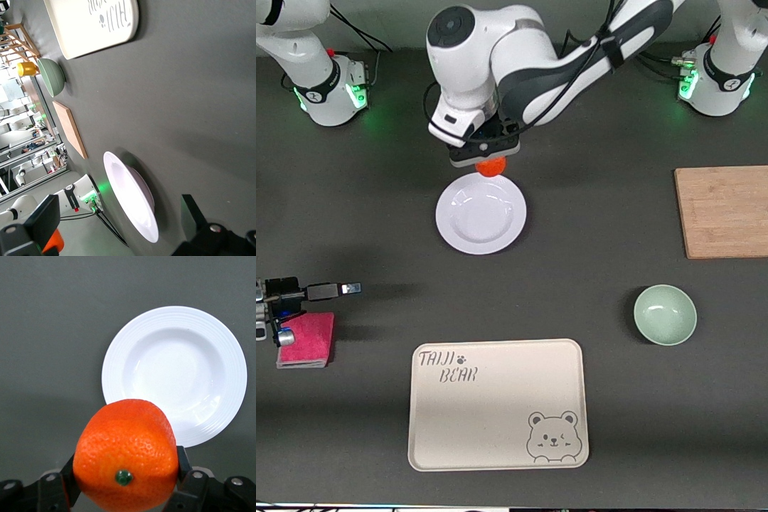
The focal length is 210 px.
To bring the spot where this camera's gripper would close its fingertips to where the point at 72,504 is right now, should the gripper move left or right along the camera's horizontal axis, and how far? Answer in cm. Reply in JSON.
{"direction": "left", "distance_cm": 3.7}

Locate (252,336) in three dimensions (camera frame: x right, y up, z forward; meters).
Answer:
(0.198, 0.076, 0.311)

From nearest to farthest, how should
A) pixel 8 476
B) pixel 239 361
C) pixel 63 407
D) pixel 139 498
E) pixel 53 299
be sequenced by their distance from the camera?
1. pixel 139 498
2. pixel 239 361
3. pixel 53 299
4. pixel 63 407
5. pixel 8 476

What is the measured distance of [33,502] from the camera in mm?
106

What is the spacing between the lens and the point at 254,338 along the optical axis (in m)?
0.31

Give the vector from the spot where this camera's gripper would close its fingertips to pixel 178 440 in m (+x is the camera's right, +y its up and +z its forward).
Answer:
(0.079, -0.027, 0.162)

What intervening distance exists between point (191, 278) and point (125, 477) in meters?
0.31

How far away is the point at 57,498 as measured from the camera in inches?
3.58

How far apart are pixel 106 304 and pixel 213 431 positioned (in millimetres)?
266

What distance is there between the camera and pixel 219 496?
0.10 m

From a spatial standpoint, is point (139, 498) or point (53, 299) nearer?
point (139, 498)

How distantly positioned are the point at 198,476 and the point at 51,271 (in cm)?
36.7

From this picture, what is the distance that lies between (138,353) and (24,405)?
0.760 ft

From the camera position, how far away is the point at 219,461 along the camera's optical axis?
1.150 feet

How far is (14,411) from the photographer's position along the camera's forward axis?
1.294 ft

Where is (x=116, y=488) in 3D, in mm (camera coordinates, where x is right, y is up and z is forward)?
(-7, -58, 113)

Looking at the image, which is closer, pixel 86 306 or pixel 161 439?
pixel 161 439

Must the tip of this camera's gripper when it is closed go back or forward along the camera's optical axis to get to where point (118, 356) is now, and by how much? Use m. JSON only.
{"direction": "forward", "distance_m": 0.154}

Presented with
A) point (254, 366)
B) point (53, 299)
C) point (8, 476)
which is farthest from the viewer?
point (8, 476)

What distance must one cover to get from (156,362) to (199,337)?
76 mm

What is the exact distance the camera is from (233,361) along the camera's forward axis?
0.29m

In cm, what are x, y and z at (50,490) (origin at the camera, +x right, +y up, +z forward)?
(-3.8, -5.2, 10.2)

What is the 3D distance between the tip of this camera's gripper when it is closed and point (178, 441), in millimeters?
182

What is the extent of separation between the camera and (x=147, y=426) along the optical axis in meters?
0.12

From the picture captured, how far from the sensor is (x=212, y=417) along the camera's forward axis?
1.028 ft

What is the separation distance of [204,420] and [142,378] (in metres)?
0.12

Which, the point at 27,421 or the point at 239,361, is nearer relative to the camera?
the point at 239,361
